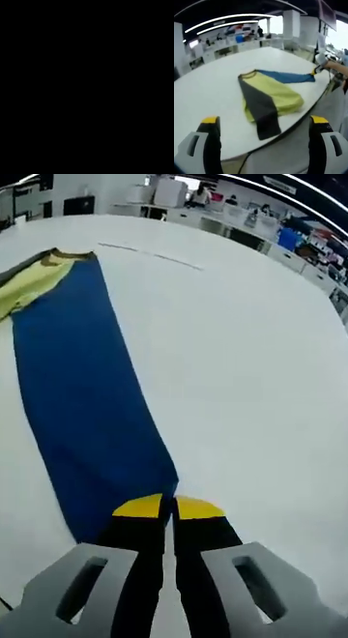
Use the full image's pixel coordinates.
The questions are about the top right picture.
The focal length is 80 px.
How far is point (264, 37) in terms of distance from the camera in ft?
9.59

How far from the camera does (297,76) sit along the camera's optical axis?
1.688 feet

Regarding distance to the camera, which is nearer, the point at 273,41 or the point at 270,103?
the point at 270,103

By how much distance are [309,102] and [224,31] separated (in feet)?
23.50

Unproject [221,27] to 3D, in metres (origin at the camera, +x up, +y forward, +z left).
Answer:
(4.865, 4.240, 3.333)

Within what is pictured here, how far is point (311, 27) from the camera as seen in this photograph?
2.78m

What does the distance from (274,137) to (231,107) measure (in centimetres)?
23.8

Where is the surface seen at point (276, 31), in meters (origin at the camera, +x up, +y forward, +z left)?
(4.088, 4.521, -1.069)

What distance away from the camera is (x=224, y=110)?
0.33m

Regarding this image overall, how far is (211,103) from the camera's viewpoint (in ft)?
1.20

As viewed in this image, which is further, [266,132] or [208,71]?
[208,71]

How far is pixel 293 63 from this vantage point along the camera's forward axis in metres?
0.69

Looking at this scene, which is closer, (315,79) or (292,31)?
(315,79)

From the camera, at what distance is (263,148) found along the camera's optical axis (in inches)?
8.28

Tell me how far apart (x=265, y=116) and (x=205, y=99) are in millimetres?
385

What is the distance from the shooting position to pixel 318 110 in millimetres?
292

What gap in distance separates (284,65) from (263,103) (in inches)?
18.63
